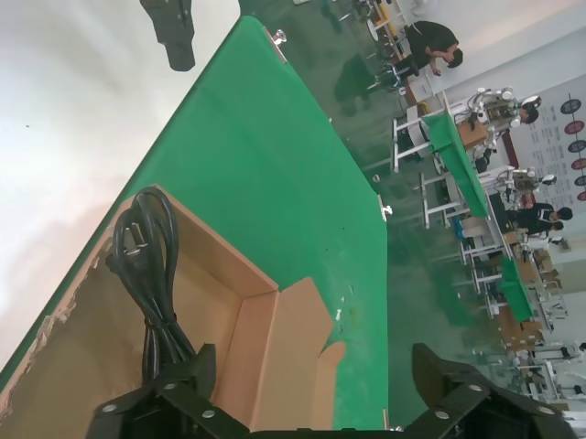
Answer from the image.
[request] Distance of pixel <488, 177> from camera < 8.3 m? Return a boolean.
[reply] true
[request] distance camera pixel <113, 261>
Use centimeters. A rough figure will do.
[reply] 25
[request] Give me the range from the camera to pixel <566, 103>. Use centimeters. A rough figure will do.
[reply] 430
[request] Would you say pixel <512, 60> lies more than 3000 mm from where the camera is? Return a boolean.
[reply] true
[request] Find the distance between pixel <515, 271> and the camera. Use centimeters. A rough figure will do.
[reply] 453
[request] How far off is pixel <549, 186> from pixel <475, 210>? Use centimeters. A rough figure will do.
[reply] 160
